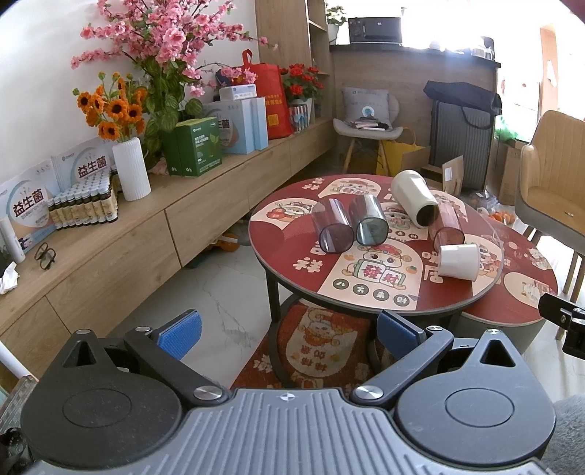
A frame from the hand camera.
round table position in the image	365,310
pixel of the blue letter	No blue letter in this image
